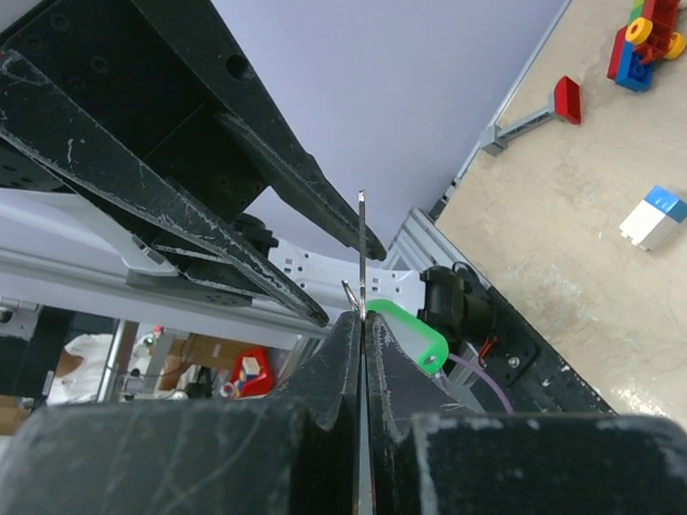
Question: The surface at x=502, y=71 and the surface at x=148, y=276: which is further from the camera?
Answer: The surface at x=502, y=71

Question: The surface at x=209, y=342 and the surface at x=58, y=112: which is further from the camera?
Answer: The surface at x=209, y=342

Question: The surface at x=619, y=73 and the surface at x=190, y=352: which is further from the camera?
Answer: The surface at x=190, y=352

Question: Compute the depth of the surface at x=179, y=43 in camera coordinates. Round it.
Answer: 15 centimetres

Question: What's the length of the vector from the surface at x=619, y=73 to the surface at x=58, y=112? Round it.
Answer: 61 centimetres

Question: How far do you reckon the surface at x=179, y=43 is from the surface at x=190, y=352? Round it.
Answer: 120 centimetres

